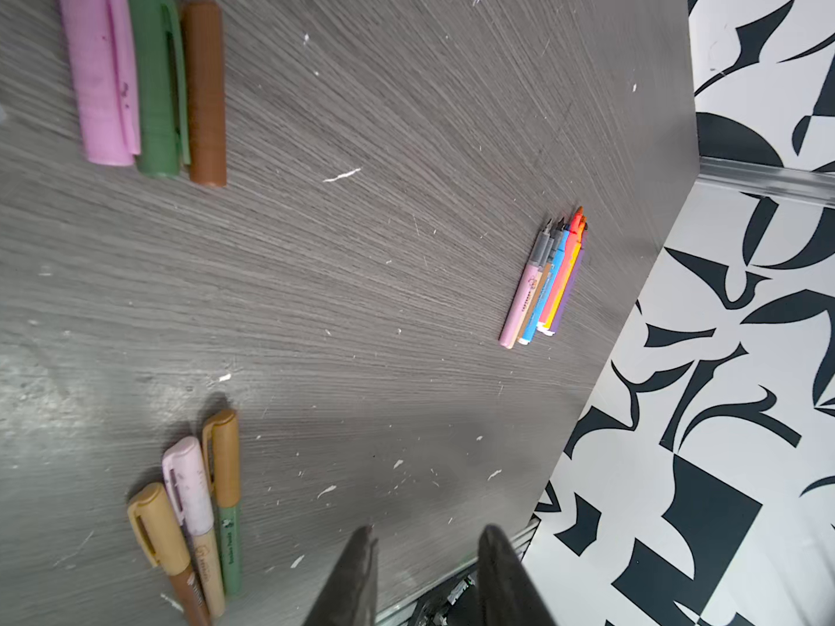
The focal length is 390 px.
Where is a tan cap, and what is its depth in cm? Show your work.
Location: (156, 529)
Opposite edges: (136, 539), (178, 523)
Size in the image = sqrt((178 - 136)^2 + (539 - 523)^2) = 45 px
Actual size: about 2.2 cm
Distance = focal length * actual size / size in the image = 390 * 2.2 / 45 = 19.1 cm
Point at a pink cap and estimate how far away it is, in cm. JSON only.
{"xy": [98, 102], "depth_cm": 12.5}
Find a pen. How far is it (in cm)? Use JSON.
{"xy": [184, 469], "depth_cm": 19.5}
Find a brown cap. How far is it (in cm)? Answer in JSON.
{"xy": [203, 29], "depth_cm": 13.6}
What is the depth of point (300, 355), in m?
0.23
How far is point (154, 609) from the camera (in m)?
0.23
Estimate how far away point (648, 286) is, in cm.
76.8
